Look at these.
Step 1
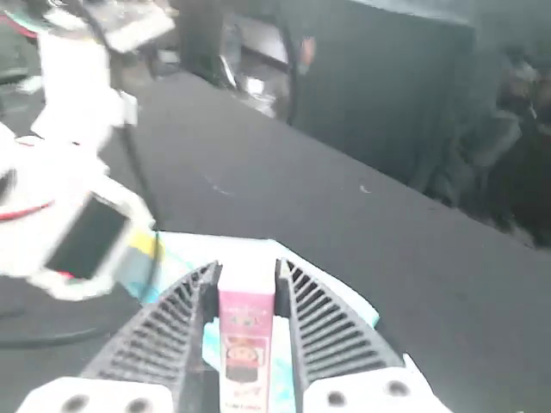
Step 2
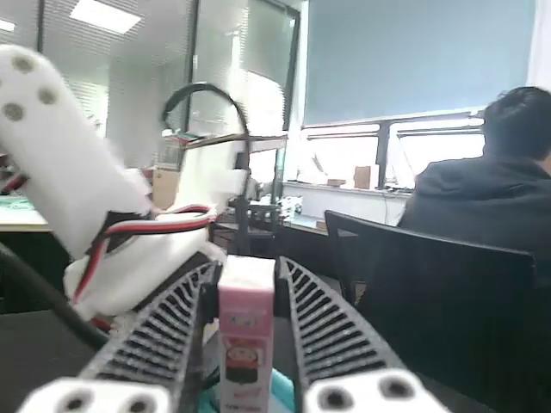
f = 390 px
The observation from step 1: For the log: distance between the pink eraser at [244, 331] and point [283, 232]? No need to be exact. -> Approx. 293 mm.
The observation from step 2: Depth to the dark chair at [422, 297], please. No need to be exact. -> Approx. 726 mm.
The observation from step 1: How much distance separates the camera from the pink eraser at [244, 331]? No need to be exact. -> Approx. 124 mm.
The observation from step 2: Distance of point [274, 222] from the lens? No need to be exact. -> Approx. 2351 mm.
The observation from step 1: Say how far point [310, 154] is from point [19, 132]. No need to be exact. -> Approx. 396 mm.
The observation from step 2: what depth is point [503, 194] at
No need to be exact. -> Approx. 793 mm.
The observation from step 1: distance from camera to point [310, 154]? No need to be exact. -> Approx. 533 mm.
